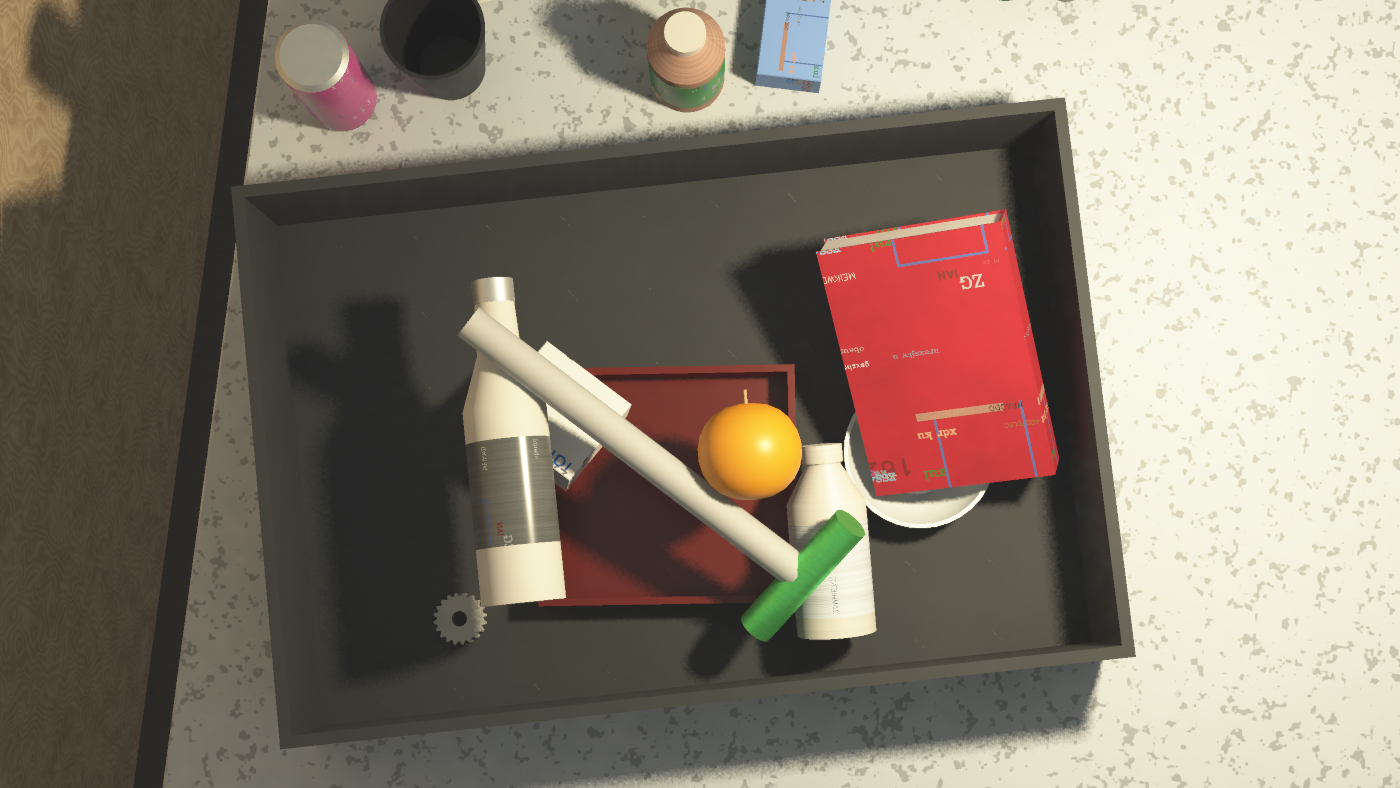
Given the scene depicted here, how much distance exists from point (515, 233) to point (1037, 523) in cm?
45.6

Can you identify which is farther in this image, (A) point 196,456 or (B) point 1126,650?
(A) point 196,456

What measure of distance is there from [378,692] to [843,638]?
1.157 feet

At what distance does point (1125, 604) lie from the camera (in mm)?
1475

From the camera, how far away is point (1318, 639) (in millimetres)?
1591

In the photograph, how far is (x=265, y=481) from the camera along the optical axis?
1.49 m

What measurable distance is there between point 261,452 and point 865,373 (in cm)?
43.5

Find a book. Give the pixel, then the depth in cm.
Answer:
(939,354), 151.0 cm

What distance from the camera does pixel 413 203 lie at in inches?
62.75

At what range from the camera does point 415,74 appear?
1.52m

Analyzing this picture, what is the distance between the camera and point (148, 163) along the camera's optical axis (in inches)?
81.13

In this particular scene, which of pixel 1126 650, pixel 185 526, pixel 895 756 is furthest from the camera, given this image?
pixel 185 526

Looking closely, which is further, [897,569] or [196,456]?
[196,456]

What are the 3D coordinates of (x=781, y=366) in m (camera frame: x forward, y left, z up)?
(1.579, -0.061, 0.021)

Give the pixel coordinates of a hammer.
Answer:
(677, 480)

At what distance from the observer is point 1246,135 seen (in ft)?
5.34

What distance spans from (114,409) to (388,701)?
0.60 meters

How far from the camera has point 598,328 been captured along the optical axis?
1614 millimetres

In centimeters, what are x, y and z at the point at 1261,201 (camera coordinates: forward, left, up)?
(162.3, -43.2, 14.8)
